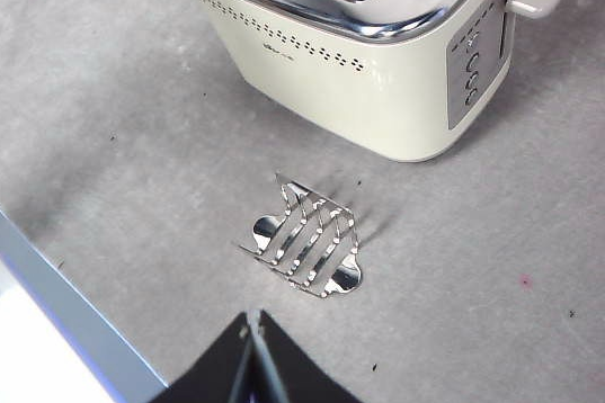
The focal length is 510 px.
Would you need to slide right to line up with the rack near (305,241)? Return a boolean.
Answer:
True
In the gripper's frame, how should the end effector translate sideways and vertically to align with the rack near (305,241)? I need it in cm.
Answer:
Move the gripper 4.8 cm to the right and 10.9 cm down.
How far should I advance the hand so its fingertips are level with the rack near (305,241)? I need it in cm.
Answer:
The rack near (305,241) is 32.5 cm ahead.
